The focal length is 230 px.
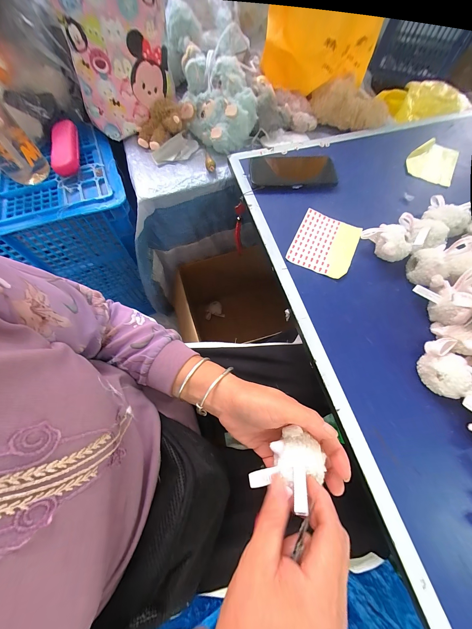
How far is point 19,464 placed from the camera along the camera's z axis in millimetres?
153

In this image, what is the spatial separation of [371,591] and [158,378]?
2.512 ft

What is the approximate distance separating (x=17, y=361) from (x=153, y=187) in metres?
0.425

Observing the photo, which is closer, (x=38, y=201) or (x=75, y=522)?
(x=75, y=522)

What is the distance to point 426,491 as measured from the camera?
26.2 centimetres

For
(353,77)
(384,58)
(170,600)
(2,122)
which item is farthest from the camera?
(384,58)

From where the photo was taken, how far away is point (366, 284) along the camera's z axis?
36.0 cm

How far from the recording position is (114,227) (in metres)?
0.509

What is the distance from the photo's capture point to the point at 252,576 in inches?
6.75

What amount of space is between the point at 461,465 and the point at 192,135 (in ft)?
2.409

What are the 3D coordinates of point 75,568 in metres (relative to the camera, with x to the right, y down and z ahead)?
(-0.114, 0.180, 0.163)

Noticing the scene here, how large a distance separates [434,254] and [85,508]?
1.620ft

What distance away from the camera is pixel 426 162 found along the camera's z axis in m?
0.466

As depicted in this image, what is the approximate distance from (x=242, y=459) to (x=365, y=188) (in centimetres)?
56.8

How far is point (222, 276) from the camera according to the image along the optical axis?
0.762 meters

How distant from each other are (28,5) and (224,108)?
0.356 metres

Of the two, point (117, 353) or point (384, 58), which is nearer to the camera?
point (117, 353)

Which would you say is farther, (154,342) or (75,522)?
(154,342)

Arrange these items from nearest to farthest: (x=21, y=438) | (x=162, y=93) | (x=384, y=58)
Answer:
(x=21, y=438) → (x=162, y=93) → (x=384, y=58)

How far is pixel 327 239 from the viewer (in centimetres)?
39.7

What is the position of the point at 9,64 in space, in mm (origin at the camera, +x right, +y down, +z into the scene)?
(-442, -488, 449)

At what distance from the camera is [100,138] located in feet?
1.711

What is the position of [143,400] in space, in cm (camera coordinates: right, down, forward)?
(-12.6, 11.7, 31.4)
